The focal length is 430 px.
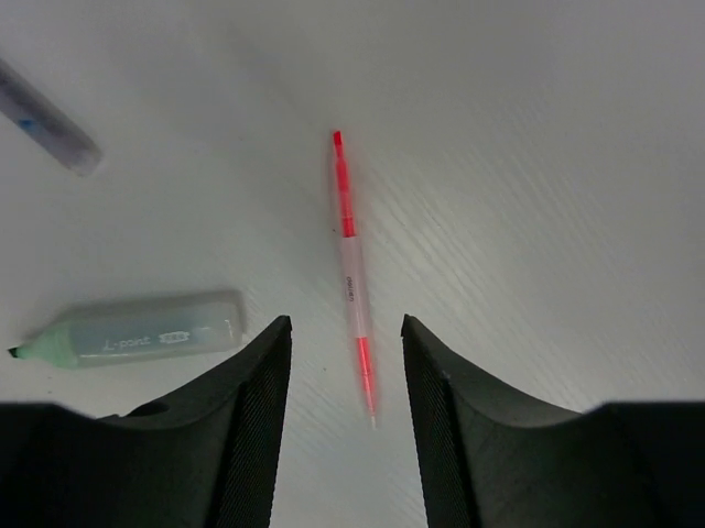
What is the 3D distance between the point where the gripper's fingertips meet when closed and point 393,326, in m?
0.067

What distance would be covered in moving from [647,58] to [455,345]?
0.513 ft

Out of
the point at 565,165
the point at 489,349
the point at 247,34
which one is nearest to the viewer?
the point at 247,34

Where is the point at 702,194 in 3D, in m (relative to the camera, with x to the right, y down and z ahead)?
(0.170, -0.034, 0.206)

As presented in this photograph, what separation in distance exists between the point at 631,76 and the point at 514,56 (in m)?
0.055

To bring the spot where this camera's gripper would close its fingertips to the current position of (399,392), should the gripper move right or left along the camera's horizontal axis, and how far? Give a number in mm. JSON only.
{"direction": "right", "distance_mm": 27}

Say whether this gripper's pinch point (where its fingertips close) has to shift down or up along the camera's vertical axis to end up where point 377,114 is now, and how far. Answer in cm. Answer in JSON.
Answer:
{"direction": "up", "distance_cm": 8.6}

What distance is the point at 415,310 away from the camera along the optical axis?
21.0cm

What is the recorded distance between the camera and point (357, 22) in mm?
177

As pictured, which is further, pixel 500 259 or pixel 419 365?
pixel 500 259

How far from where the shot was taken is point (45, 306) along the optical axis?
197 mm

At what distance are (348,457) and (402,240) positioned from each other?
120mm

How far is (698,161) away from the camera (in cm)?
20.2

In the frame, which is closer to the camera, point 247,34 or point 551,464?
point 551,464

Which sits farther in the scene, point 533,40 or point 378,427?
point 378,427

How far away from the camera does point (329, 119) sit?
18.6cm

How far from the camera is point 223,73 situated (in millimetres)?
179

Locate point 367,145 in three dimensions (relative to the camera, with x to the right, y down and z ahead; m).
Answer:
(0.007, -0.053, 0.190)

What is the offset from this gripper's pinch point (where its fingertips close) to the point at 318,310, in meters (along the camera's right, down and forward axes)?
(-0.013, 0.001, 0.058)

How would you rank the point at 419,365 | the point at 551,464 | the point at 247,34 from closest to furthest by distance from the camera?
the point at 551,464 → the point at 419,365 → the point at 247,34

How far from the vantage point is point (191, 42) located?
0.175 metres

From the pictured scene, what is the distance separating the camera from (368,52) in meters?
0.180

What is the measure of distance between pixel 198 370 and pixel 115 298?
0.052m

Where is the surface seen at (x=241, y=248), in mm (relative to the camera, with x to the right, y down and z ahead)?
(-50, -8, 197)

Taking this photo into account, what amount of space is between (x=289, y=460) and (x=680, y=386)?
0.706ft

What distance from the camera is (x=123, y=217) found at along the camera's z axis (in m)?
0.190

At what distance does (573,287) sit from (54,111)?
24.8cm
